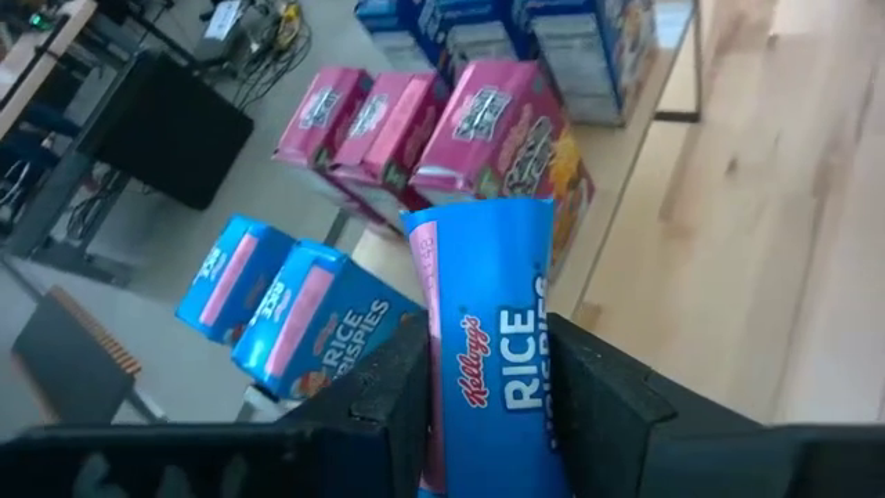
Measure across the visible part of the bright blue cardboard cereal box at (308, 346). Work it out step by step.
Physical size ≈ 7.1 cm
Edges: (276, 393), (362, 269)
Size in pixels = sqrt((362 - 276)^2 + (393 - 269)^2) = 151 px
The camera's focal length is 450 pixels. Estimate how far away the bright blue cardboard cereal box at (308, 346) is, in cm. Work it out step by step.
Distance = focal length * physical size / size in pixels = 450 * 7.1 / 151 = 21.2 cm
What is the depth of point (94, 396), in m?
2.240
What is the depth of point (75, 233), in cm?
253.1
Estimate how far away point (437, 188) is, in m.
0.213
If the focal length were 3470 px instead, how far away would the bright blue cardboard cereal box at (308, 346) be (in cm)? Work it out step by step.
Distance = focal length * physical size / size in pixels = 3470 * 7.1 / 151 = 163.2 cm
